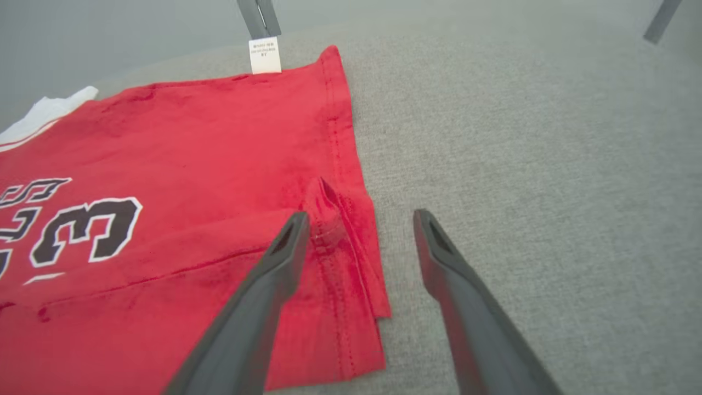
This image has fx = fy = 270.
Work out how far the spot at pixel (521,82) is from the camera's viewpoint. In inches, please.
Its depth is about 8 in.
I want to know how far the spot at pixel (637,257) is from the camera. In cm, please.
About 12 cm from the camera.
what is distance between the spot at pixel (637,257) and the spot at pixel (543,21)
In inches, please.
Around 10 in.
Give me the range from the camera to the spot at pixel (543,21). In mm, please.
Somewhere near 269 mm.
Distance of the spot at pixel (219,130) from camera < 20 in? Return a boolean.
True
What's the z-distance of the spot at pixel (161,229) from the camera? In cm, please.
Its depth is about 16 cm.
